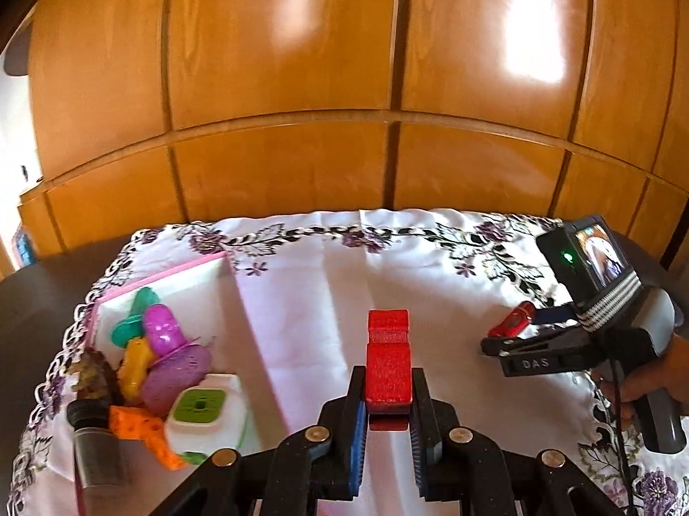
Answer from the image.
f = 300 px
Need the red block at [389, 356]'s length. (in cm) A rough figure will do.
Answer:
5 cm
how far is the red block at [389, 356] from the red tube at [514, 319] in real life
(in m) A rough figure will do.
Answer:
0.23 m
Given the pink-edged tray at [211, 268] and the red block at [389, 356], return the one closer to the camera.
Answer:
the red block
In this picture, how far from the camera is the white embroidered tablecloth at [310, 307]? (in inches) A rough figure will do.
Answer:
12 in
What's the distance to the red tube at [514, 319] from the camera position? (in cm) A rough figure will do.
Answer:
29 cm
